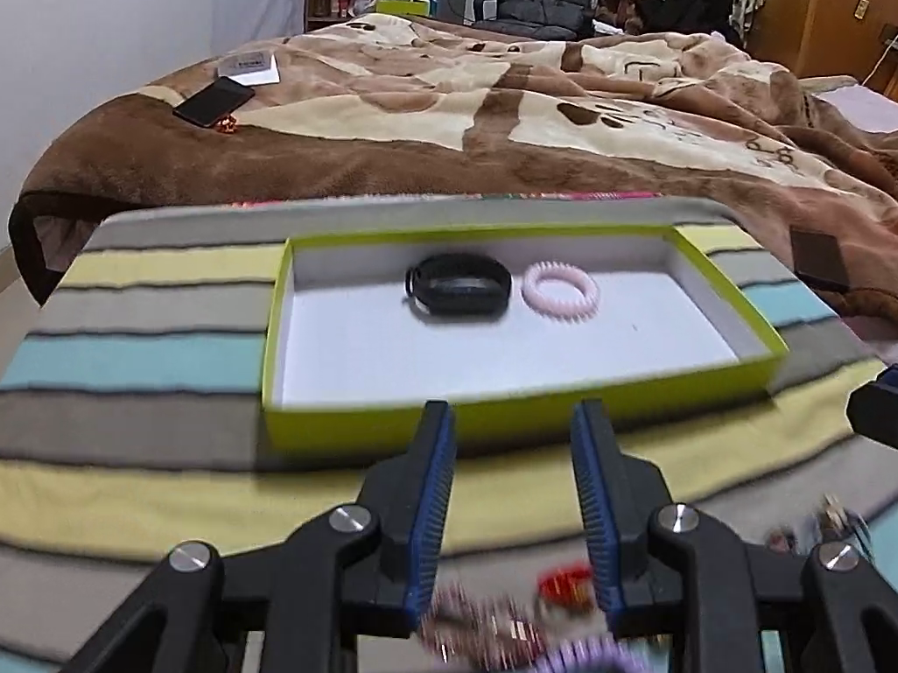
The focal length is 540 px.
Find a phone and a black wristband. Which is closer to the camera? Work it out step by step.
Phone: at (214, 102), depth ≈ 76.0 cm
Black wristband: at (458, 286), depth ≈ 32.1 cm
Compare the depths: 32.1 < 76.0
Answer: black wristband
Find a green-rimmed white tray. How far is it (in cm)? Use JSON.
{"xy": [309, 429], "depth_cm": 21.5}
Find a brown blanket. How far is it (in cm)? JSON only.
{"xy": [519, 105], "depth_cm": 92.2}
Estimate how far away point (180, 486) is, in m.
0.196
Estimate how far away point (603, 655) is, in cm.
15.6
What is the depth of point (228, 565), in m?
0.068
